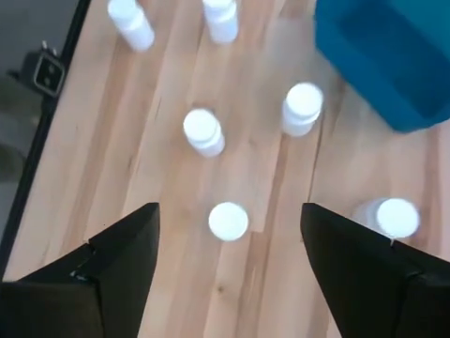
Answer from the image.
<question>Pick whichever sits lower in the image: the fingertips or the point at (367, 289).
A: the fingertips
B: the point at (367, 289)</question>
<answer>B</answer>
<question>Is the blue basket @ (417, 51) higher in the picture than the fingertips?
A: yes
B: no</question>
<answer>A</answer>
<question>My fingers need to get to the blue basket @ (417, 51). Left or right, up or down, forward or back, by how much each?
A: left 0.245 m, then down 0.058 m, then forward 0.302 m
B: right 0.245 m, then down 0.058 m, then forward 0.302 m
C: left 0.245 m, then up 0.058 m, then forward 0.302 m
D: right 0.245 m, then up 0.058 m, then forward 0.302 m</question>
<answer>D</answer>
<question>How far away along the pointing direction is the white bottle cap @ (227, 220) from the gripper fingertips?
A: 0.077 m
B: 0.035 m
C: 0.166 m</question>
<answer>C</answer>
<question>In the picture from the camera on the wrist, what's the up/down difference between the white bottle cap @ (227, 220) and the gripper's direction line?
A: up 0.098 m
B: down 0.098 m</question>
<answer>B</answer>
